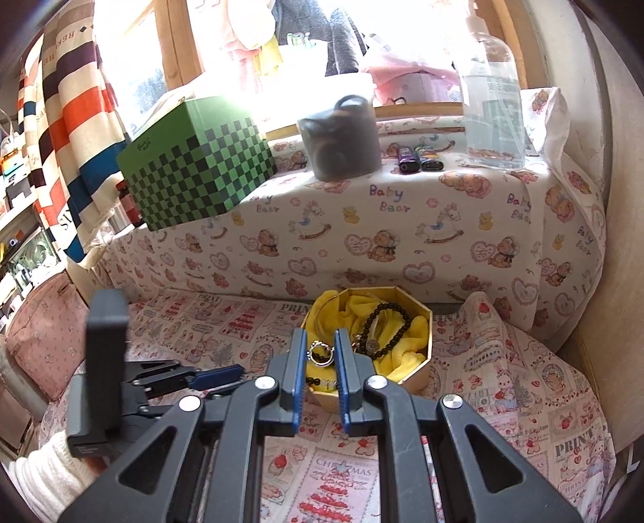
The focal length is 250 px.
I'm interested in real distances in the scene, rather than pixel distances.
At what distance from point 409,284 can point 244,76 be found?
702 millimetres

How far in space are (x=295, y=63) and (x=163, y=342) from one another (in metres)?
0.75

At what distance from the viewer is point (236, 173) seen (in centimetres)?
25.3

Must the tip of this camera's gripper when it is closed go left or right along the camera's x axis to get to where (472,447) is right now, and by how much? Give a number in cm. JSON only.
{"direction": "right", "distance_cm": 4.4}

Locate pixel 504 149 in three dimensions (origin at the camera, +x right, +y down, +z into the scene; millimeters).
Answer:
(186, -124, 175)

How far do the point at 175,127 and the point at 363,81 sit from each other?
189 millimetres

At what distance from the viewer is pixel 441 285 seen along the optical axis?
24.7 cm

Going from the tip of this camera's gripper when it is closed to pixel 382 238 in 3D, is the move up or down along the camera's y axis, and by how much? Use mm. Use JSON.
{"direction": "up", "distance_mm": 70}

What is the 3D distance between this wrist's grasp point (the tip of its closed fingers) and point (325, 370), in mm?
87

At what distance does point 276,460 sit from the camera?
15.5cm

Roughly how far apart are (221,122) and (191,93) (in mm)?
55

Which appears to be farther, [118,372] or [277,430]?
[118,372]

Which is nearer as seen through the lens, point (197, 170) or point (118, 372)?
point (118, 372)

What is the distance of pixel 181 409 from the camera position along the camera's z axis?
6.0 centimetres

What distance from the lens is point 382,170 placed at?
0.23 metres

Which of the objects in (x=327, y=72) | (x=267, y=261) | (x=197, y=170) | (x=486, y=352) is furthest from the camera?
(x=327, y=72)

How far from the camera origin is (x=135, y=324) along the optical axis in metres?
0.37

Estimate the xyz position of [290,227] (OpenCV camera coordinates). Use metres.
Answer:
(-0.033, -0.048, 0.262)

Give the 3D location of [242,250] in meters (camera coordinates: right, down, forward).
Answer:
(-0.099, -0.028, 0.305)

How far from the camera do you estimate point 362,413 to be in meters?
0.07

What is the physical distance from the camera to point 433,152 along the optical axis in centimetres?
22.4

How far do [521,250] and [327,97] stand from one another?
235mm

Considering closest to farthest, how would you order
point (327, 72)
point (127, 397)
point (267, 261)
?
point (127, 397) < point (267, 261) < point (327, 72)

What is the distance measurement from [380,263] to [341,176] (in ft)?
0.32

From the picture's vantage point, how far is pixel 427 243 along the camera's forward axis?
22.5 cm

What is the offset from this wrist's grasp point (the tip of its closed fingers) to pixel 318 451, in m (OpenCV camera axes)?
(-0.003, 0.106, 0.029)
